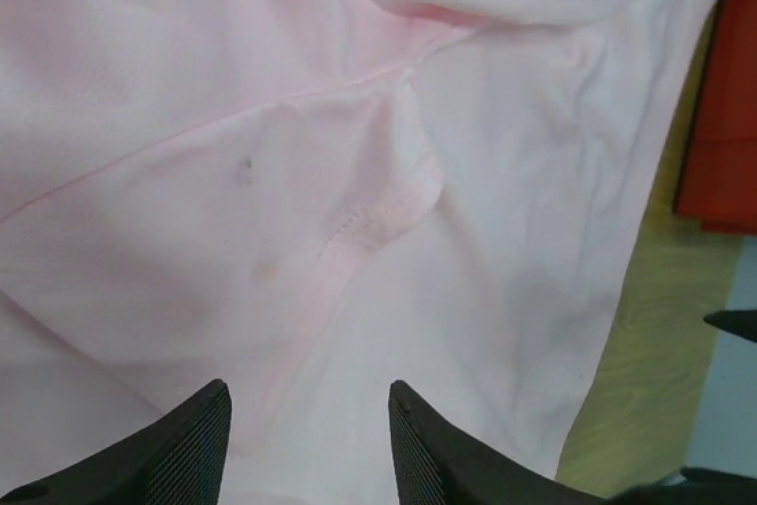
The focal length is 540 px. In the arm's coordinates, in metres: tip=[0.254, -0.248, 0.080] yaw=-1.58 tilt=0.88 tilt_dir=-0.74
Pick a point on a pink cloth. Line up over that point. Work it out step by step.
Pink cloth: at (317, 198)
Going straight down, the gripper lands at: (202, 344)
Error right in the image ≈ 0.052 m
Error up in the image ≈ 0.051 m
Image right, in the arm's axes = (cos(yaw), sin(yaw)) = (cos(-1.58), sin(-1.58)) = (-0.009, -1.000)
Image up, in the arm's axes = (-sin(yaw), cos(yaw)) = (1.000, -0.009)
Move = error right × image right + error up × image up = 0.052 × (-0.009, -1.000) + 0.051 × (1.000, -0.009) = (0.051, -0.052) m
Target = tip + move = (0.254, -0.248) + (0.051, -0.052) = (0.305, -0.300) m
Length of the move = √(0.051² + (-0.052)²) = 0.073 m
Already lined up (within 0.02 m)? 0.073 ≥ 0.02, so no
